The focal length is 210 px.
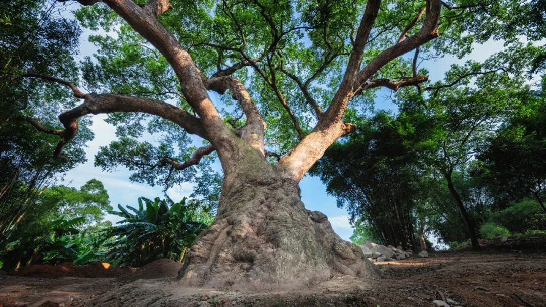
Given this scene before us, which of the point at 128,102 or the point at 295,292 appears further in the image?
the point at 128,102

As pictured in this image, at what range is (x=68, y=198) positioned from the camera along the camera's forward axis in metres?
13.1

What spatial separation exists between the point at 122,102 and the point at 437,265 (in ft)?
19.3

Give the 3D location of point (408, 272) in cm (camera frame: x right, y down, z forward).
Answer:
(190, 167, 290)

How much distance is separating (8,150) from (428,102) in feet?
40.5

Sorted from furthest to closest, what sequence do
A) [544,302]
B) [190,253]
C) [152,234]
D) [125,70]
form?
[125,70], [152,234], [190,253], [544,302]

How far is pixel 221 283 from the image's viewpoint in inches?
69.7

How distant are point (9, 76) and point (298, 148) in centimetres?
450

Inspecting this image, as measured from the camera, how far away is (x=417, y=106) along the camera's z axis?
7191mm

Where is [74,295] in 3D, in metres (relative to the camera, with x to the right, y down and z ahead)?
(-2.13, 1.52, 2.22)

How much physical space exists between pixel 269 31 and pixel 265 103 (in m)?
2.72

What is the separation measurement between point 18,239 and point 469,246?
1304 cm

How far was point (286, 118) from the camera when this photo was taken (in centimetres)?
854

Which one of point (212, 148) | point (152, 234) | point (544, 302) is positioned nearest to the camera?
point (544, 302)

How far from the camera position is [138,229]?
474 cm

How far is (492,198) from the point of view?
10.5 m

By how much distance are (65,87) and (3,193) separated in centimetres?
432

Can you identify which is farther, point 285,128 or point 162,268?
point 285,128

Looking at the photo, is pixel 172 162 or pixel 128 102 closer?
pixel 128 102

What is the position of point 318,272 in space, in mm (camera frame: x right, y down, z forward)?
(417, 1097, 1912)

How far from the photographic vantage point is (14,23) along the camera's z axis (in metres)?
3.15

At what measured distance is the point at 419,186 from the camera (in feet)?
22.6

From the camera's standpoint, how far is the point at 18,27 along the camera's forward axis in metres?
2.80
